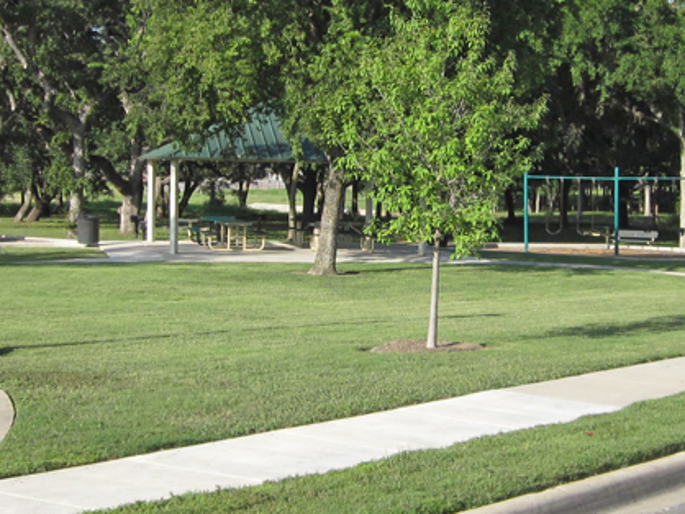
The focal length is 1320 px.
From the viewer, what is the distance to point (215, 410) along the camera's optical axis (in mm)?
10542

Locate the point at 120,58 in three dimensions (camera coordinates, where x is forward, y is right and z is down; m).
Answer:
(48.00, -8.16, -7.30)

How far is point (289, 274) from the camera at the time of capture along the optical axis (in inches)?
1179

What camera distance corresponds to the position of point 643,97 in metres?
50.1

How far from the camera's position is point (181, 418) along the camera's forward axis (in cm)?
1018

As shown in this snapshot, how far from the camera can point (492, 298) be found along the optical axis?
24.6 metres

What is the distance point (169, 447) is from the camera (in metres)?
9.21

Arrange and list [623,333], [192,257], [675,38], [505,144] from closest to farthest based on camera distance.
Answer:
[505,144]
[623,333]
[192,257]
[675,38]

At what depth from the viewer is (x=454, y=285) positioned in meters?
28.0

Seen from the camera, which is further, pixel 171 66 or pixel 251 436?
pixel 171 66

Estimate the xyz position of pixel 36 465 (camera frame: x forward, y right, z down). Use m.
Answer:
(8.42, -1.92, 1.31)

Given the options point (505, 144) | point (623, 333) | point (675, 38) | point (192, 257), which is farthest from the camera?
point (675, 38)

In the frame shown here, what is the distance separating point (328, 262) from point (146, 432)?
21.0 metres

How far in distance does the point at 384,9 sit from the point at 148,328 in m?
14.3

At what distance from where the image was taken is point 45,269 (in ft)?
92.4

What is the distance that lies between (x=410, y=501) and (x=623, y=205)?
211 feet

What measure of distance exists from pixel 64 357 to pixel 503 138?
18.4 feet

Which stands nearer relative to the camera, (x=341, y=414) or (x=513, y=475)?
(x=513, y=475)

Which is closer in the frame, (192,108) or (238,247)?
(192,108)

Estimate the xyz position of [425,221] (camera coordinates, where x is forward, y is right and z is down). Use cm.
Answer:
(1405, 87, -38)

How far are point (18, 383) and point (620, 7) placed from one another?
38492 mm

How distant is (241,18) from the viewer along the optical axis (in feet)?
91.7

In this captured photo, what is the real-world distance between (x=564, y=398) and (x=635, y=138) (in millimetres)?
48375
